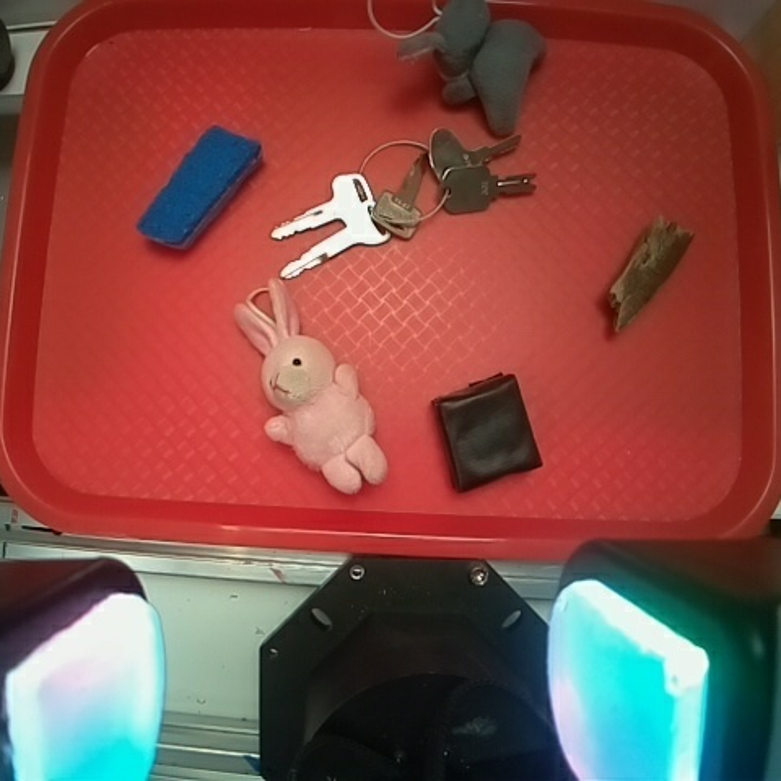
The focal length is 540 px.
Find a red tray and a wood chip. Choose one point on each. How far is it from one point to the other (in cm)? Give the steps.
Red tray: at (88, 471), depth ~ 29.1 cm
Wood chip: at (651, 272), depth ~ 27.9 cm
Offset in the image plane ~ 32.2 cm
Depth offset = 29.1 - 27.9 = 1.2 cm
Straight-line distance = sqrt(offset in the image plane**2 + depth offset**2) = sqrt(32.2**2 + 1.2**2) = 32.2 cm
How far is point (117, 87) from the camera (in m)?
0.306
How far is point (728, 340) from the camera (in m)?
0.287
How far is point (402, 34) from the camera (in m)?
0.301
